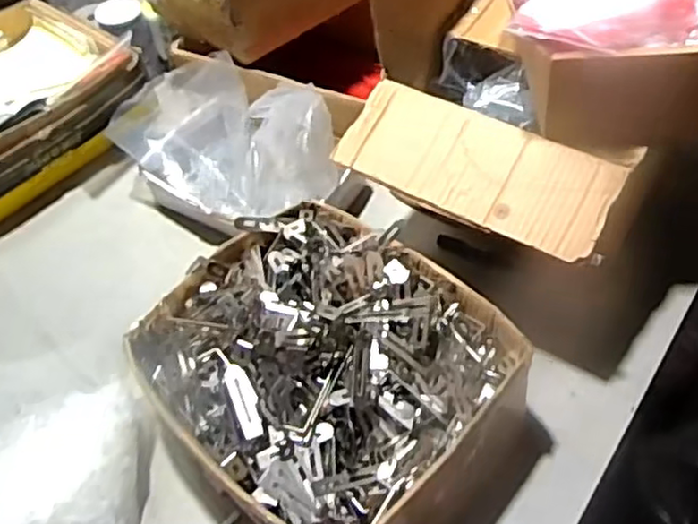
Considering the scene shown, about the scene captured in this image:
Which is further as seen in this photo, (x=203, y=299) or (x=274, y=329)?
(x=203, y=299)

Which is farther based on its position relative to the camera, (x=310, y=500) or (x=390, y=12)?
(x=390, y=12)

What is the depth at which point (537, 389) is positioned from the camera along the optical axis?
2.371ft

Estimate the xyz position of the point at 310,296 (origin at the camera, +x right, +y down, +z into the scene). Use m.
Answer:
(-0.036, 0.033, 0.659)

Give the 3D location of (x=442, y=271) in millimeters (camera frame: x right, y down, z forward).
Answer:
(93, 10, 677)

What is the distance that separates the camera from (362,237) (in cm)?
71.1

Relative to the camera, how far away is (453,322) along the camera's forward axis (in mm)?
664

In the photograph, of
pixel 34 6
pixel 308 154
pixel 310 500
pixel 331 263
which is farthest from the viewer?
pixel 34 6

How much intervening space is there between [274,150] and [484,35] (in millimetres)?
287

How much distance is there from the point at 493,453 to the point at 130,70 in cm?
68.5

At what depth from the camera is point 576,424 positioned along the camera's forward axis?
692 mm

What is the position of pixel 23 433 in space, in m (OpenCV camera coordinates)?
(-0.306, 0.162, 0.690)

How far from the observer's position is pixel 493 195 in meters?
0.679

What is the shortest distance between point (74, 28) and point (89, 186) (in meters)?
0.236

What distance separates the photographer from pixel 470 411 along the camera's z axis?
608mm

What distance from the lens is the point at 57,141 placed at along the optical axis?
90.6 cm

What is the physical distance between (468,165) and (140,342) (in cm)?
36.1

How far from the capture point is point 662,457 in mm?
980

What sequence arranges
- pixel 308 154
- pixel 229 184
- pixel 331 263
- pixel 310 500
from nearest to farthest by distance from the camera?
1. pixel 310 500
2. pixel 331 263
3. pixel 308 154
4. pixel 229 184

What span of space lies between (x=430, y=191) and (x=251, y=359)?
243 millimetres

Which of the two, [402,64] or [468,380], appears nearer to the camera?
[468,380]

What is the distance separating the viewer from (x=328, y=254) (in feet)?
2.252

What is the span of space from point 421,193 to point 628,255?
391 millimetres
